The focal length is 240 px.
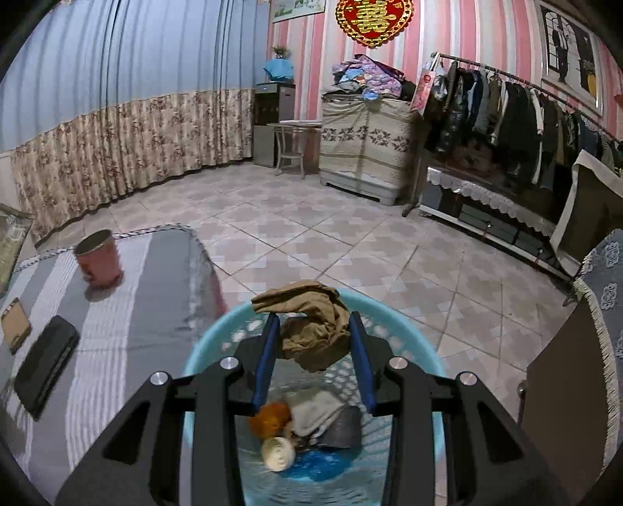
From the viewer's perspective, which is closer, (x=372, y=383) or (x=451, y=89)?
(x=372, y=383)

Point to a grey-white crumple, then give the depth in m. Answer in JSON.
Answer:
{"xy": [322, 419], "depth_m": 0.285}

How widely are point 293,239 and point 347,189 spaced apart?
0.927 meters

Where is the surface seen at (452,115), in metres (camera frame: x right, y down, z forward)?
(0.916, -0.914, 1.178)

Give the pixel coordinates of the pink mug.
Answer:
(97, 261)

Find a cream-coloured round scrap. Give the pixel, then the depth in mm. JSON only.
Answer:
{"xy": [277, 453], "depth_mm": 265}

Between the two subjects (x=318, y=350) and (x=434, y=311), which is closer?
(x=318, y=350)

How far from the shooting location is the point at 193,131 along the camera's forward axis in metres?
2.120

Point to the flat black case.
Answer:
(46,363)

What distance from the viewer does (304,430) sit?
279 millimetres

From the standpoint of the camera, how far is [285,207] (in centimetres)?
169.3

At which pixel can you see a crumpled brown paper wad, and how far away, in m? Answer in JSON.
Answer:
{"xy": [315, 330], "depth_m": 0.112}

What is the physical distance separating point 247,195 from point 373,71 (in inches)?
57.83

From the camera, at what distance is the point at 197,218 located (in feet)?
4.905

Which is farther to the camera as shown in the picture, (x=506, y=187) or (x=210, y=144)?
(x=210, y=144)

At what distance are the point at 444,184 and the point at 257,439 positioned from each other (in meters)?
1.838

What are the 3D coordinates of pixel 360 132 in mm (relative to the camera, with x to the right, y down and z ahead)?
(378, -967, 1692)

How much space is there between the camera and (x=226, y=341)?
0.746 feet

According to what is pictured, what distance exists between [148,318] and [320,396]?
0.875 ft

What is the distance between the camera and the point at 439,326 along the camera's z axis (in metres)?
0.860

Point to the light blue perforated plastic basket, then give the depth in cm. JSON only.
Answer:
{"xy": [412, 330], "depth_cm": 23.4}

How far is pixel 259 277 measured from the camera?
3.470 ft

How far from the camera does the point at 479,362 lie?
0.699 meters
